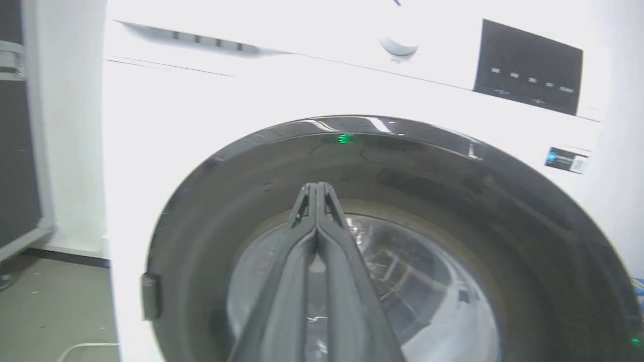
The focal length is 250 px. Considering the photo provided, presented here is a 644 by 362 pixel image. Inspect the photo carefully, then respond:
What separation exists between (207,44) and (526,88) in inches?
14.72

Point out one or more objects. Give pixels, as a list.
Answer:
- washing machine door (453, 191)

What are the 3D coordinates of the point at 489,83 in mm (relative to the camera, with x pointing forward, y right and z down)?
(283, 200, -109)

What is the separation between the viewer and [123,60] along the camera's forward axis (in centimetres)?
26.1

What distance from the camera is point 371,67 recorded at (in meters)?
0.274

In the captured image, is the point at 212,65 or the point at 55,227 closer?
the point at 212,65

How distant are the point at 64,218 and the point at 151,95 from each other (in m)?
0.873

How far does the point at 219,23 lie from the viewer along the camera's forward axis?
256 mm

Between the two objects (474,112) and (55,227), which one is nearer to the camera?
(474,112)

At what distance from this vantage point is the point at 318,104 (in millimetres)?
277

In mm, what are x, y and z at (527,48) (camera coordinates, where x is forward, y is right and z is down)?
(282, 250, -154)

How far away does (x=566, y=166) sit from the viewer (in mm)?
298

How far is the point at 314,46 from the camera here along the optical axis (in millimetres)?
267

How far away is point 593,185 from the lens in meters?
0.302

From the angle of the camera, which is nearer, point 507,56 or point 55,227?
point 507,56

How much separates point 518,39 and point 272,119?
0.309 meters

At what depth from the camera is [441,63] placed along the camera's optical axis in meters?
0.276

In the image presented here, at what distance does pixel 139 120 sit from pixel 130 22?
0.105 m
